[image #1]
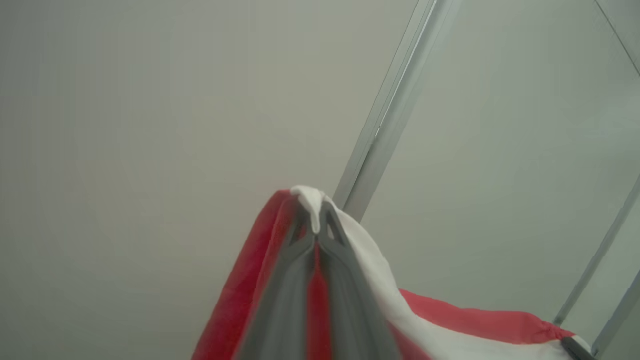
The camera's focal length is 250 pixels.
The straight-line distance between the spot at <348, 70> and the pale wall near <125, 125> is 30.5 cm.
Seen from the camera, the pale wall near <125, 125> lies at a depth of 28.3 cm.
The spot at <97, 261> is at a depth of 31.2 cm.
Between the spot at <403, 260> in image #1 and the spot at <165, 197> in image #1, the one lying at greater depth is the spot at <403, 260> in image #1.
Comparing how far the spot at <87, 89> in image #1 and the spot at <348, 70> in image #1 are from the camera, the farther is the spot at <348, 70> in image #1.
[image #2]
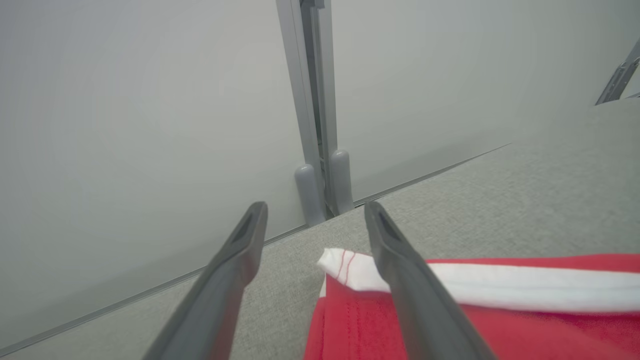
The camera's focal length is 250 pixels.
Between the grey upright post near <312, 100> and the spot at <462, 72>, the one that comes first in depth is the grey upright post near <312, 100>.
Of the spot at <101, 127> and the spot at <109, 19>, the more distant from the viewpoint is the spot at <101, 127>.
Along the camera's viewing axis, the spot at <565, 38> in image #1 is 48.8 cm out.
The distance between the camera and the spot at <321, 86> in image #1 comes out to 36.1 cm.
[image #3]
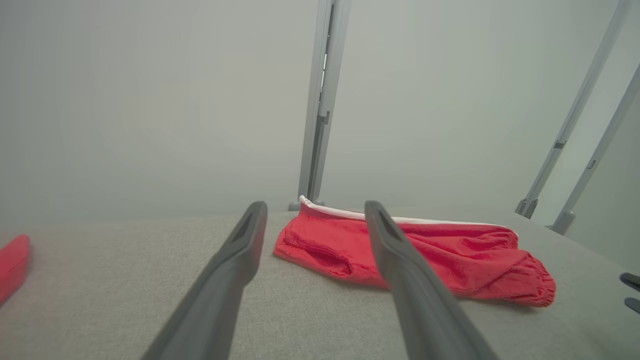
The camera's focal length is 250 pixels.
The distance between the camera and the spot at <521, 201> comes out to 106.8 cm.
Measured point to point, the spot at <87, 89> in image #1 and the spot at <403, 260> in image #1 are 59.1 cm apart.
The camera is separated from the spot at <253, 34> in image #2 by 29.4 cm.
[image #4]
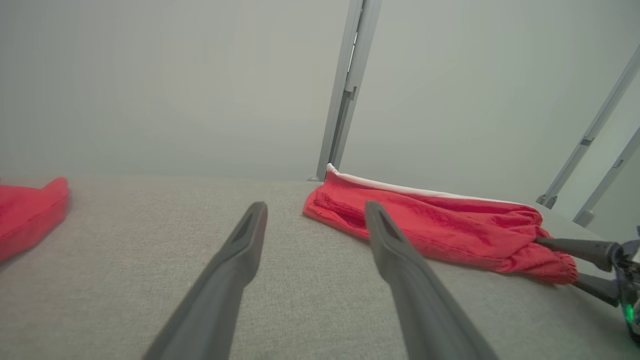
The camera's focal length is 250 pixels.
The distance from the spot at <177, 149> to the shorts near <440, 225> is 59.1 cm.
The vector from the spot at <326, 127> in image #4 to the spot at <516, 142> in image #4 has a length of 70.5 cm.
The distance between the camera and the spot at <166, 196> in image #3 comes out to 59.9 cm.
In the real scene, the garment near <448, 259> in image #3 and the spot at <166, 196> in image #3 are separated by 61.9 cm, point to point.
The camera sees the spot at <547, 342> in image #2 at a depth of 11.6 cm.
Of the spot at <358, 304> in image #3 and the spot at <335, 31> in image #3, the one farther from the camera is the spot at <335, 31> in image #3.
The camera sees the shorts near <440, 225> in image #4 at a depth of 28.7 cm.
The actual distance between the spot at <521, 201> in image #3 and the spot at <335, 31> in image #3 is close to 107.9 cm.
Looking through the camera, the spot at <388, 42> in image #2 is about 37.5 cm away.
